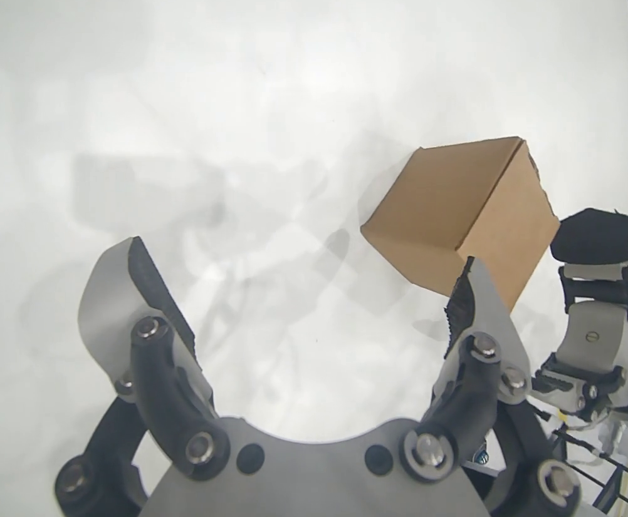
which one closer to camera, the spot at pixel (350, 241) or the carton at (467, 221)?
the carton at (467, 221)
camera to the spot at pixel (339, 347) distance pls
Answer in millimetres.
231 millimetres
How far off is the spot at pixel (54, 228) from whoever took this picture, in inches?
5.3 inches
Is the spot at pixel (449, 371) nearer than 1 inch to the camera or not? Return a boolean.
false
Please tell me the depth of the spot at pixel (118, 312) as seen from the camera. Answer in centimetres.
8.4 centimetres
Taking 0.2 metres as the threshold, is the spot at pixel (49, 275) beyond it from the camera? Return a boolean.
false
